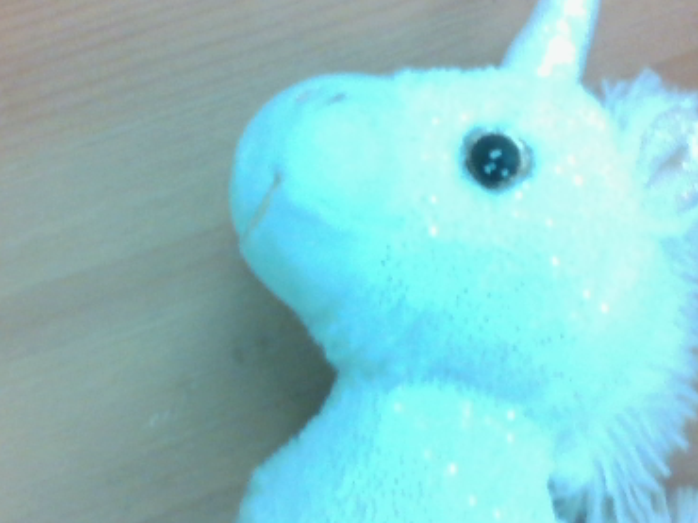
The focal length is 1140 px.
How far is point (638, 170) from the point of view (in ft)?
0.734

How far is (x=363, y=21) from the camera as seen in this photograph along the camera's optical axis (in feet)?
0.890

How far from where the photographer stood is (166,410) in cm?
25.5

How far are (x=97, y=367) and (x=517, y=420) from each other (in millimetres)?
97

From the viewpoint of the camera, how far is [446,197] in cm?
20.7

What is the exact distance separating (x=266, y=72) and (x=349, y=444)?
9.8 centimetres

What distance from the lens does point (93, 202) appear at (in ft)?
0.854

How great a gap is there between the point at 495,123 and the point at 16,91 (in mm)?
116

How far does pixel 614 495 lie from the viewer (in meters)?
0.235

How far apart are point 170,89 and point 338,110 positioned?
0.072m

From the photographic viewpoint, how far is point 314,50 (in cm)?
26.9

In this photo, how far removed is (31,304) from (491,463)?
0.112m

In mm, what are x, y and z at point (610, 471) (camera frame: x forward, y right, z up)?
(232, 52, -42)

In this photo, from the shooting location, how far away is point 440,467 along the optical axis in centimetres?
20.7

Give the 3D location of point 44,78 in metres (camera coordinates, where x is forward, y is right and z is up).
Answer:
(0.263, -0.070, 0.042)

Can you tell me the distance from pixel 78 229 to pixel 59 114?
0.089 ft

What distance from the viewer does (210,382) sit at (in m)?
0.257

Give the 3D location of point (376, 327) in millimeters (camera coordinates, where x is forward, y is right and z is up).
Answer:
(211, 5, -12)
